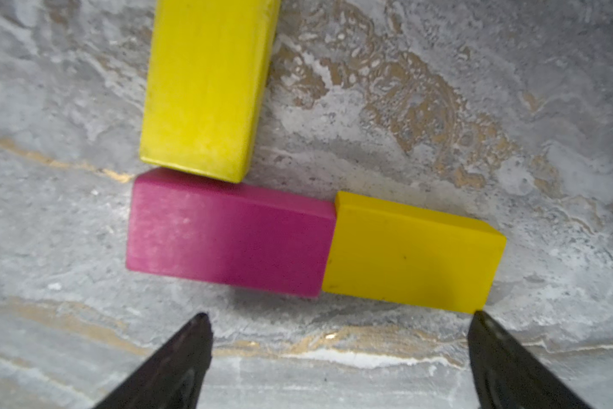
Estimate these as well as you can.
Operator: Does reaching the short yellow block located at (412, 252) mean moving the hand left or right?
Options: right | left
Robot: right
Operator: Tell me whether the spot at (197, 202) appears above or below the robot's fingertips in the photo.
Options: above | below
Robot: above
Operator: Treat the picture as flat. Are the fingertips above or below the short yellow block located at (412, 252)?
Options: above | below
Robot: below
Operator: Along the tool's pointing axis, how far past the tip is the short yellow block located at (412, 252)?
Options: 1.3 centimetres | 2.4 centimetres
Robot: 1.3 centimetres
